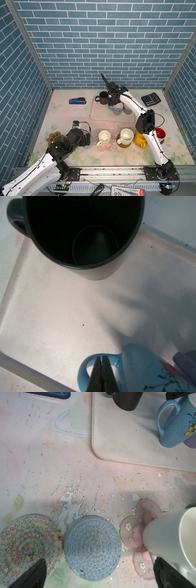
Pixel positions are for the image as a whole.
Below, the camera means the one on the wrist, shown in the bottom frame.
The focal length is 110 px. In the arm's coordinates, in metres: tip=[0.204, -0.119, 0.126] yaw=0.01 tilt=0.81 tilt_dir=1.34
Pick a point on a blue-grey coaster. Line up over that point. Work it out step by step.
Blue-grey coaster: at (93, 548)
Where the gripper would land: (84, 548)
Error right in the picture ≈ 0.017 m
Error up in the picture ≈ 0.000 m
Picture right, in the arm's axes = (cos(yaw), sin(yaw)) = (cos(0.01), sin(0.01)) = (1.000, 0.010)
Picture up, in the arm's axes = (-sin(yaw), cos(yaw)) = (-0.010, 1.000)
Move = error right × picture right + error up × picture up = 0.017 × (1.000, 0.010) + 0.000 × (-0.010, 1.000) = (0.017, 0.000) m
New position = tip + move = (0.204, -0.119) + (0.017, 0.000) = (0.221, -0.119) m
Distance to move = √(0.017² + 0.000²) = 0.017 m
Lined up before moving (within 0.02 m)? 0.017 < 0.02, so yes
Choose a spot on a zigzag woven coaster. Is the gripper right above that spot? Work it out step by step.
Zigzag woven coaster: at (25, 545)
Where the gripper would land: (84, 548)
Error right in the picture ≈ -0.097 m
Error up in the picture ≈ 0.008 m
Picture right, in the arm's axes = (cos(yaw), sin(yaw)) = (cos(0.01), sin(0.01)) = (1.000, 0.010)
Picture up, in the arm's axes = (-sin(yaw), cos(yaw)) = (-0.010, 1.000)
Move = error right × picture right + error up × picture up = -0.097 × (1.000, 0.010) + 0.008 × (-0.010, 1.000) = (-0.097, 0.007) m
New position = tip + move = (0.204, -0.119) + (-0.097, 0.007) = (0.107, -0.112) m
Distance to move = √((-0.097)² + 0.007²) = 0.097 m
Lined up (within 0.02 m)? 0.097 ≥ 0.02, so no
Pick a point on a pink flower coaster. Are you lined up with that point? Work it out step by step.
Pink flower coaster: at (133, 532)
Where the gripper would land: (84, 548)
Error right in the picture ≈ 0.105 m
Error up in the picture ≈ 0.024 m
Picture right, in the arm's axes = (cos(yaw), sin(yaw)) = (cos(0.01), sin(0.01)) = (1.000, 0.010)
Picture up, in the arm's axes = (-sin(yaw), cos(yaw)) = (-0.010, 1.000)
Move = error right × picture right + error up × picture up = 0.105 × (1.000, 0.010) + 0.024 × (-0.010, 1.000) = (0.105, 0.025) m
New position = tip + move = (0.204, -0.119) + (0.105, 0.025) = (0.309, -0.094) m
Distance to move = √(0.105² + 0.025²) = 0.108 m
Lined up (within 0.02 m)? 0.108 ≥ 0.02, so no
